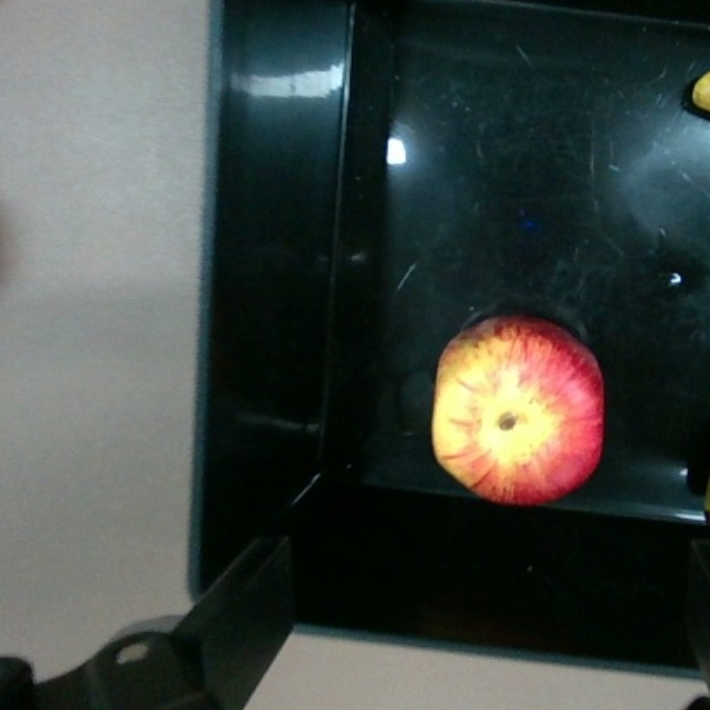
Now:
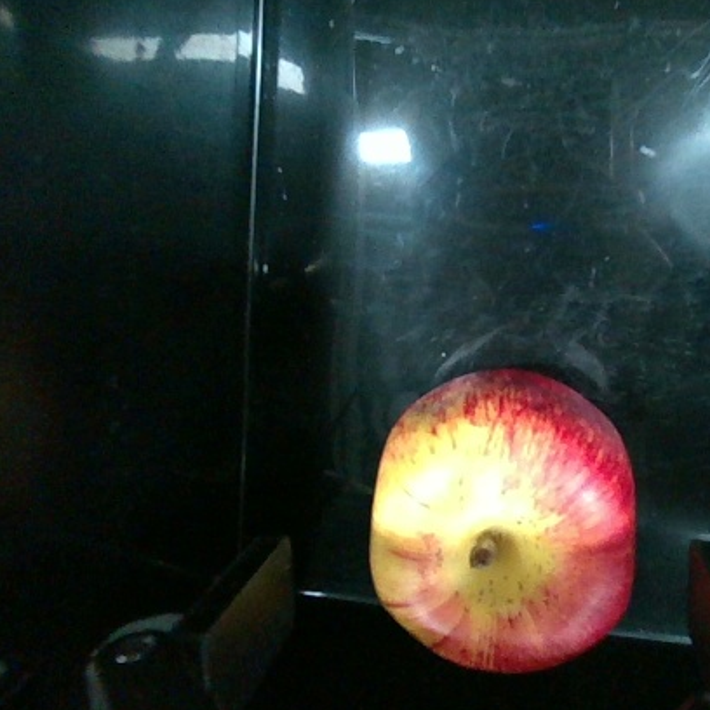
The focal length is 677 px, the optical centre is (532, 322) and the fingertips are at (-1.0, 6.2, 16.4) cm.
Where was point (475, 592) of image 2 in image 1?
[502, 448]
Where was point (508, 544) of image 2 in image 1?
[523, 417]
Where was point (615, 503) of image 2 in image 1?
[590, 389]
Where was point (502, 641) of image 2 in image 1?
[518, 480]
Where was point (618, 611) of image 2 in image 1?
[592, 461]
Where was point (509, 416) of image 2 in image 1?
[523, 336]
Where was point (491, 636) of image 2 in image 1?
[512, 476]
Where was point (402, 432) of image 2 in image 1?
[453, 350]
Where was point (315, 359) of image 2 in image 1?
[381, 312]
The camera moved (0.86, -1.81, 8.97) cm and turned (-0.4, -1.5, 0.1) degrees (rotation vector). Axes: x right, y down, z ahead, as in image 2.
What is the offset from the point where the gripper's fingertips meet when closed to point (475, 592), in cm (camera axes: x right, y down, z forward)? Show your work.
In image 1: (502, 448)
Lens distortion: small
With the camera's turn undone = (502, 448) rotated by (0.4, 1.5, -0.1) degrees = (520, 443)
Parallax in y = 443 - 592 = -149 px
Pixels from centre = 443 - 322 = 121 px
Depth = (focal length × move down - pixels from centre × move ahead) / parallax = (677 × (-1.81) - 121 × 8.97) / (-149) = (-1225.37 - 1085.37) / (-149) = -2310.74 / (-149) = 15.5 cm
Right of the camera = (x - centre x) × depth / focal length = (475 - 532) × 15.5 / 677 = -1.3 cm
Down from the camera = (y - centre y) × depth / focal length = (592 - 322) × 15.5 / 677 = 6.2 cm
Offset = (right, down, depth) - fingertips = (-1.3, 6.2, 15.5) - (-1.0, 6.2, 16.4) = (-0.3, 0.0, -0.9) cm
Would the fingertips close on that exact spot? yes
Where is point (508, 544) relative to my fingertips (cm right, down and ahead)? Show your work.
In image 1: (523, 417)
Lens distortion: small
With the camera's turn undone = (523, 417) rotated by (0.4, 1.5, -0.1) degrees = (541, 412)
Parallax in y = 412 - 544 = -132 px
Pixels from centre = 412 - 322 = 90 px
Depth = (focal length × move down - pixels from centre × move ahead) / parallax = (677 × (-1.81) - 90 × 8.97) / (-132) = (-1225.37 - 807.3) / (-132) = -2032.67 / (-132) = 15.4 cm
Right of the camera = (x - centre x) × depth / focal length = (508 - 532) × 15.4 / 677 = -0.5 cm
Down from the camera = (y - centre y) × depth / focal length = (544 - 322) × 15.4 / 677 = 5.0 cm
Offset = (right, down, depth) - fingertips = (-0.5, 5.0, 15.4) - (-1.0, 6.2, 16.4) = (0.5, -1.2, -1.0) cm
Would the fingertips close on that exact spot? maybe
